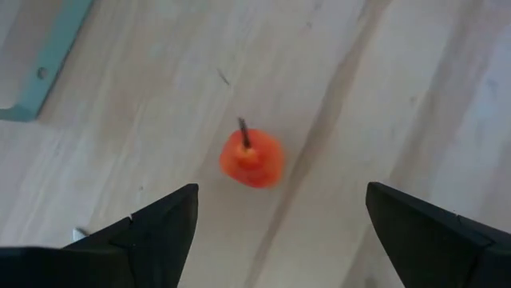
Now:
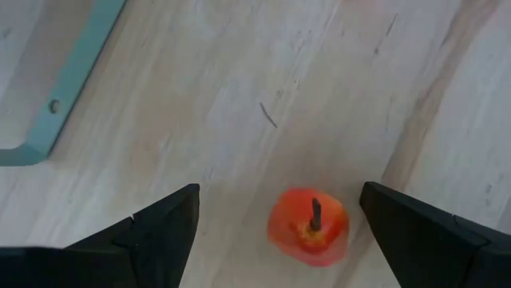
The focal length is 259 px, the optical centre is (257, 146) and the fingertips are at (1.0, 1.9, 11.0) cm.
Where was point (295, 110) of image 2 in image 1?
[243, 73]
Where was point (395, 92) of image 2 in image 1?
[323, 57]
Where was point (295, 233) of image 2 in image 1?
[235, 157]
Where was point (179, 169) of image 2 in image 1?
[150, 126]
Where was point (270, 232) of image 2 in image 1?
[221, 164]
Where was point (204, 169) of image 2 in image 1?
[170, 125]
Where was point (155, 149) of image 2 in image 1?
[129, 110]
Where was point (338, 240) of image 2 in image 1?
[269, 161]
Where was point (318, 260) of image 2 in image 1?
[256, 177]
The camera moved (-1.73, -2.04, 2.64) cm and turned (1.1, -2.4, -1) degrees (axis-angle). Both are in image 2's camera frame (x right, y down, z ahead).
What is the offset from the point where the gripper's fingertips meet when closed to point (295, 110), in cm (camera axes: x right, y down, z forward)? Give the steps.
Same point in image 1: (243, 73)
Lens distortion: small
Corrected for the turn = (243, 73) rotated by (-1.1, 2.4, 1) degrees = (255, 78)
Disparity in x = 255 - 295 = -40 px
Pixels from centre = 255 - 257 = -2 px
Depth = (focal length × move right - pixels from centre × move ahead) / disparity = (259 × (-1.73) - (-2) × 2.64) / (-40) = (-448.07 - (-5.28)) / (-40) = -442.79 / (-40) = 11.1 cm
Right of the camera = (x - centre x) × depth / focal length = (295 - 257) × 11.1 / 259 = 1.6 cm
Down from the camera = (y - centre y) × depth / focal length = (110 - 146) × 11.1 / 259 = -1.5 cm
Offset = (right, down, depth) - fingertips = (1.6, -1.5, 11.1) - (1.0, 1.9, 11.0) = (0.6, -3.4, 0.1) cm
Between the fingers? no
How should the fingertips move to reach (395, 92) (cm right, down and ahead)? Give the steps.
Same point in image 1: (323, 57)
Lens distortion: small
Corrected for the turn = (323, 57) rotated by (-1.1, 2.4, 1) degrees = (336, 63)
Disparity in x = 336 - 395 = -59 px
Pixels from centre = 336 - 257 = 79 px
Depth = (focal length × move right - pixels from centre × move ahead) / disparity = (259 × (-1.73) - 79 × 2.64) / (-59) = (-448.07 - 208.56) / (-59) = -656.63 / (-59) = 11.1 cm
Right of the camera = (x - centre x) × depth / focal length = (395 - 257) × 11.1 / 259 = 5.9 cm
Down from the camera = (y - centre y) × depth / focal length = (92 - 146) × 11.1 / 259 = -2.3 cm
Offset = (right, down, depth) - fingertips = (5.9, -2.3, 11.1) - (1.0, 1.9, 11.0) = (4.9, -4.2, 0.1) cm
Between the fingers? no
